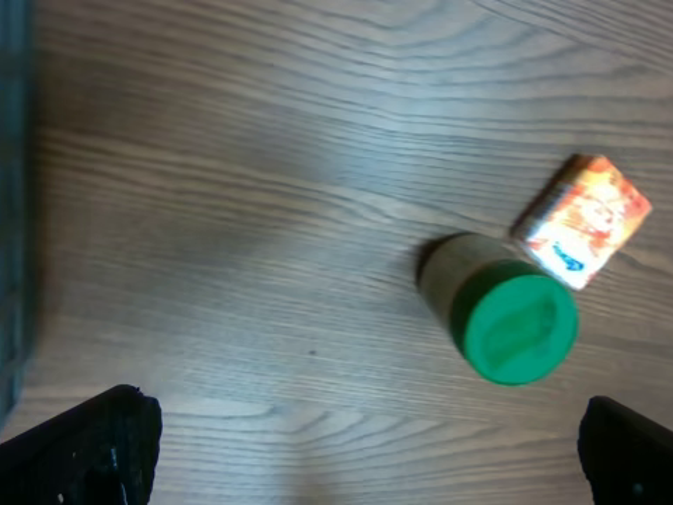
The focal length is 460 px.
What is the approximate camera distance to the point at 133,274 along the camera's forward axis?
29.0 centimetres

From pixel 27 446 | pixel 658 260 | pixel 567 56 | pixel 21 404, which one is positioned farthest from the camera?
pixel 658 260

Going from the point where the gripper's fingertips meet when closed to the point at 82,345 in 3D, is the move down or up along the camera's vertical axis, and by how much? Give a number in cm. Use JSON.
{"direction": "down", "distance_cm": 2.5}

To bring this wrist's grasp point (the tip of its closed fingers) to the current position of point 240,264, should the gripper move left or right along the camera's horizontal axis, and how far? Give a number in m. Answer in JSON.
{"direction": "left", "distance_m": 0.066}

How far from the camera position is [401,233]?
30.1 centimetres

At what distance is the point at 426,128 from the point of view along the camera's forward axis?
0.929ft

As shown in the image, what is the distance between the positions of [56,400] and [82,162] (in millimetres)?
159

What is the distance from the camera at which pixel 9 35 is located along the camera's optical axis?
0.199 m

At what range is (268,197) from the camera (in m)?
0.285

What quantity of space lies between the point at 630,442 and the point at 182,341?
0.277 m

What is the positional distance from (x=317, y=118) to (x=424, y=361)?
0.186 m

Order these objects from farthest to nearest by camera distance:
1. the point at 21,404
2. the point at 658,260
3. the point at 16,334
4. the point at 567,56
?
1. the point at 658,260
2. the point at 21,404
3. the point at 567,56
4. the point at 16,334

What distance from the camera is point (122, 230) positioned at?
0.281 m

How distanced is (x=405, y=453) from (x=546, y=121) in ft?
0.874

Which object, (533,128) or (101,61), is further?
(533,128)

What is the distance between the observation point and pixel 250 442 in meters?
0.335

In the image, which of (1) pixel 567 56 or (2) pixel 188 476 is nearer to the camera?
(1) pixel 567 56

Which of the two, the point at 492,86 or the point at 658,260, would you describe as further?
the point at 658,260

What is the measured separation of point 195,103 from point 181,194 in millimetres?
54

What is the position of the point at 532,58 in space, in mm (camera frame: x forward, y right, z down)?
(278, 123, -122)

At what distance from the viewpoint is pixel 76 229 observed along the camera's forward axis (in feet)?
0.913

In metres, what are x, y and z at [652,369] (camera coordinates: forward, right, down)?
(0.361, 0.264, 0.098)

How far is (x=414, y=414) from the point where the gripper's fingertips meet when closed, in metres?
0.271

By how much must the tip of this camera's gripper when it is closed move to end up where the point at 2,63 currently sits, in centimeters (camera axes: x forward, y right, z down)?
(10.1, -14.3, -11.2)

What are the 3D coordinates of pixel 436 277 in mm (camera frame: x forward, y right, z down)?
(280, 63, 15)

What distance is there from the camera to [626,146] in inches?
11.87

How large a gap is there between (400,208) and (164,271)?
15.4 centimetres
